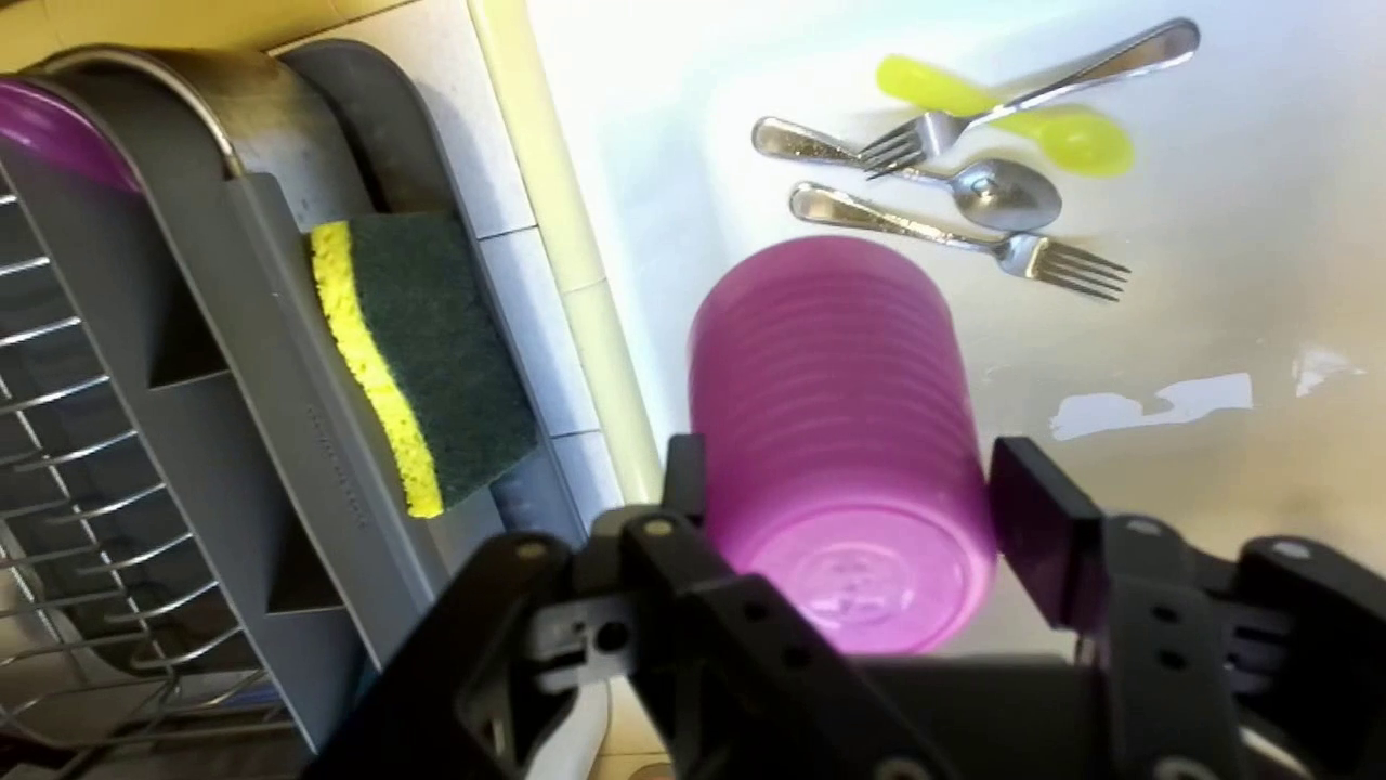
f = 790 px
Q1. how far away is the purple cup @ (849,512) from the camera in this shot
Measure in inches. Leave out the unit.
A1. 5.7

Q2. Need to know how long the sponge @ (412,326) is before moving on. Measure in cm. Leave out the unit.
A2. 11.6

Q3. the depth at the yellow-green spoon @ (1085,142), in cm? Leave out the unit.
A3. 47.6

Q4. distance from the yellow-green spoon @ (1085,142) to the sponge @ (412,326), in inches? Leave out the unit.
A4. 15.8

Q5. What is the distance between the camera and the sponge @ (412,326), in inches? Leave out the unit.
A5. 12.1

